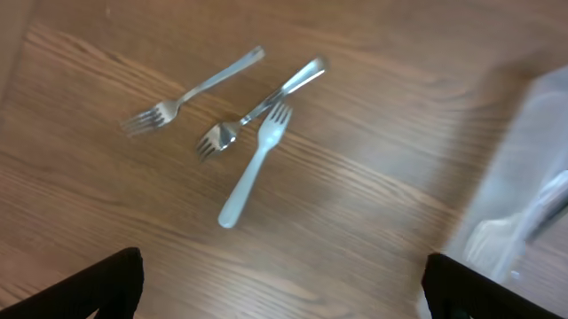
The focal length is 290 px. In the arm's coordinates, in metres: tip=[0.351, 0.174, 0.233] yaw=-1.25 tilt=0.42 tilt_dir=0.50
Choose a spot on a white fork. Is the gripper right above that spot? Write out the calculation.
White fork: at (272, 128)
Going straight down, the gripper lands at: (299, 181)
Error right in the image ~ -0.031 m
Error up in the image ~ 0.061 m
Image right, in the arm's axes = (cos(yaw), sin(yaw)) = (cos(-1.25), sin(-1.25)) = (0.315, -0.949)
Image up, in the arm's axes = (-sin(yaw), cos(yaw)) = (0.949, 0.315)
Move = error right * image right + error up * image up = -0.031 * (0.315, -0.949) + 0.061 * (0.949, 0.315) = (0.048, 0.049) m
Goal = tip + move = (0.351, 0.174) + (0.048, 0.049) = (0.399, 0.223) m
Distance to move = sqrt(0.048**2 + 0.049**2) = 0.069 m
Lined up (within 0.02 m)? 0.069 >= 0.02, so no
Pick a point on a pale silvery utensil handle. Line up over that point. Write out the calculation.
Pale silvery utensil handle: at (232, 211)
Going straight down, the gripper lands at: (299, 181)
Error right in the image ~ -0.079 m
Error up in the image ~ -0.037 m
Image right, in the arm's axes = (cos(yaw), sin(yaw)) = (cos(-1.25), sin(-1.25)) = (0.315, -0.949)
Image up, in the arm's axes = (-sin(yaw), cos(yaw)) = (0.949, 0.315)
Move = error right * image right + error up * image up = -0.079 * (0.315, -0.949) + (-0.037) * (0.949, 0.315) = (-0.060, 0.063) m
Goal = tip + move = (0.351, 0.174) + (-0.060, 0.063) = (0.291, 0.237) m
Distance to move = sqrt((-0.060)**2 + 0.063**2) = 0.087 m
Lined up before moving (within 0.02 m)? 0.087 >= 0.02, so no
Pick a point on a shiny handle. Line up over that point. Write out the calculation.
Shiny handle: at (314, 67)
Going straight down, the gripper lands at: (299, 181)
Error right in the image ~ 0.015 m
Error up in the image ~ 0.129 m
Image right, in the arm's axes = (cos(yaw), sin(yaw)) = (cos(-1.25), sin(-1.25)) = (0.315, -0.949)
Image up, in the arm's axes = (-sin(yaw), cos(yaw)) = (0.949, 0.315)
Move = error right * image right + error up * image up = 0.015 * (0.315, -0.949) + 0.129 * (0.949, 0.315) = (0.127, 0.026) m
Goal = tip + move = (0.351, 0.174) + (0.127, 0.026) = (0.478, 0.200) m
Distance to move = sqrt(0.127**2 + 0.026**2) = 0.130 m
Lined up before moving (within 0.02 m)? 0.130 >= 0.02, so no
